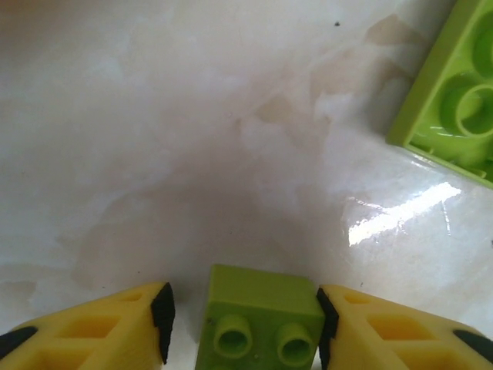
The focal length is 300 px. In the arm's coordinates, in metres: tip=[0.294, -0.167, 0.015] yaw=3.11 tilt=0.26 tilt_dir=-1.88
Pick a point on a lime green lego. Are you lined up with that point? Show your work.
Lime green lego: at (264, 319)
Spot straight below the gripper: (244, 298)
Error right in the picture ≈ 0.004 m
Error up in the picture ≈ 0.005 m (measured in the arm's xy plane; from this camera angle, the point appears below the landing spot)
Picture right, in the arm's axes = (cos(yaw), sin(yaw)) = (cos(3.11), sin(3.11)) = (-1.000, 0.032)
Picture up, in the arm's axes = (-sin(yaw), cos(yaw)) = (-0.032, -1.000)
Move = error right × picture right + error up × picture up = 0.004 × (-1.000, 0.032) + 0.005 × (-0.032, -1.000) = (-0.004, -0.005) m
Target = tip + move = (0.294, -0.167) + (-0.004, -0.005) = (0.290, -0.172) m
Distance to move = √((-0.004)² + (-0.005)²) = 0.006 m
Lined up (within 0.02 m)? 0.006 < 0.02, so yes
